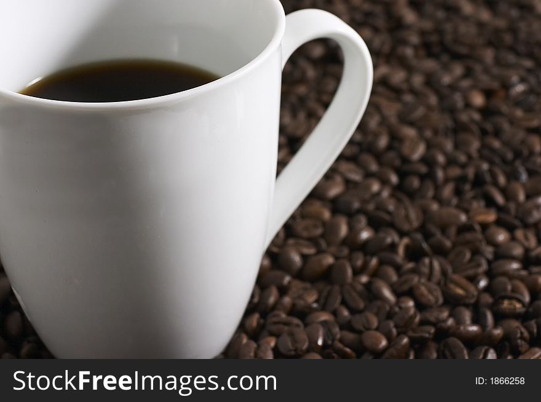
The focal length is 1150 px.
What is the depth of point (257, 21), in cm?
31.0
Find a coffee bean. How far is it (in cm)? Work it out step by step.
Location: (447, 217)
Edges: (426, 218), (466, 216)
Span in pixels = √((466 − 426)² + (218 − 216)²) = 40 px
Actual span ≈ 1.3 cm
Depth = focal length × actual span / span in pixels = 1150 × 1.3 / 40 = 37.4 cm
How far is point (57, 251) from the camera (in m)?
0.296
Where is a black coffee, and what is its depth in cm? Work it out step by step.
Location: (118, 82)
Edges: (22, 91), (214, 74)
Span in pixels = √((214 − 22)² + (91 − 74)²) = 193 px
Actual span ≈ 5.5 cm
Depth = focal length × actual span / span in pixels = 1150 × 5.5 / 193 = 32.8 cm
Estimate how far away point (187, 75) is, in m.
0.332
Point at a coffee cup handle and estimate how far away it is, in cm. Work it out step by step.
Location: (333, 116)
Edges: (268, 243), (342, 22)
Span in pixels = √((342 − 268)² + (243 − 22)²) = 233 px
Actual span ≈ 6.7 cm
Depth = focal length × actual span / span in pixels = 1150 × 6.7 / 233 = 33.1 cm
